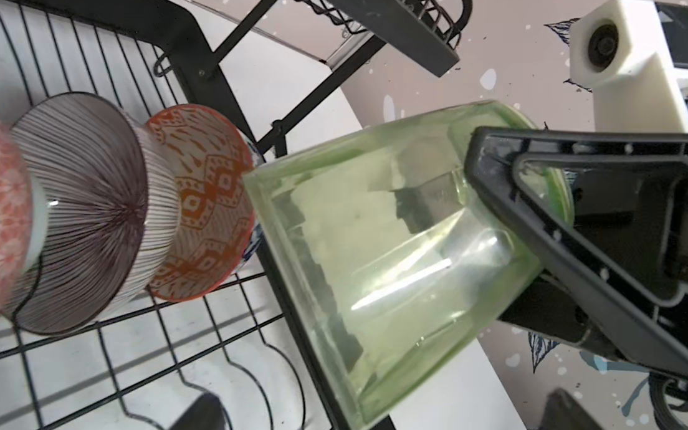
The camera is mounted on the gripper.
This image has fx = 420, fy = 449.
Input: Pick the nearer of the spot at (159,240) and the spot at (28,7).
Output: The spot at (159,240), it seems.
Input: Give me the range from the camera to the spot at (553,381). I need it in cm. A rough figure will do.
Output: Roughly 69 centimeters.
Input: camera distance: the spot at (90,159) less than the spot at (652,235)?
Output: No
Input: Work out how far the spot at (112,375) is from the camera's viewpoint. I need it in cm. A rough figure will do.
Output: The camera is 25 centimeters from the spot at (112,375).
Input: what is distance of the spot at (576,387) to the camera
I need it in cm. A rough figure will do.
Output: 67 centimeters from the camera.
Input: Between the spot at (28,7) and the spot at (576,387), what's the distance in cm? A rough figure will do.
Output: The distance is about 81 centimeters.
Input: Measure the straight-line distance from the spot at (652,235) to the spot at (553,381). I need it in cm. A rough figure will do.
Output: Just about 67 centimeters.
